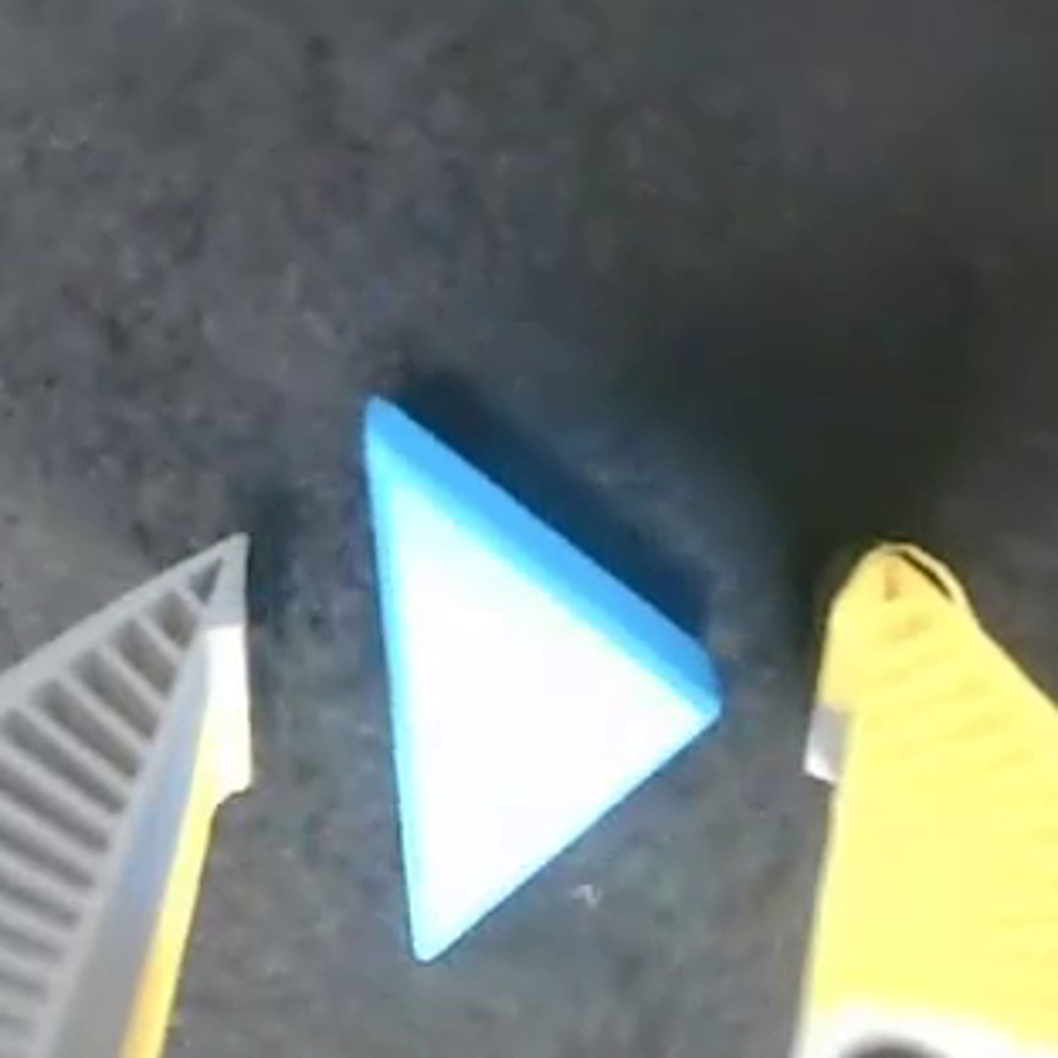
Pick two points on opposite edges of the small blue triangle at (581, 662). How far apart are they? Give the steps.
Physical size ≈ 2.4 cm
Endpoints: (389, 680), (706, 651)
Size in pixels = √((706 − 389)² + (680 − 651)²) = 318 px
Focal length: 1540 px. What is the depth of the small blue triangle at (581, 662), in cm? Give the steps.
Distance from the camera = focal length × physical size / size in pixels = 1540 × 2.4 / 318 = 11.6 cm
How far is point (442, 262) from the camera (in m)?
0.105
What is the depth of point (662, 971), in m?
0.129
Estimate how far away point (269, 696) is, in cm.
12.1
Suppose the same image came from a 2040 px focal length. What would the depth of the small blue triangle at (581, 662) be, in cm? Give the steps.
Distance from the camera = focal length × physical size / size in pixels = 2040 × 2.4 / 318 = 15.4 cm
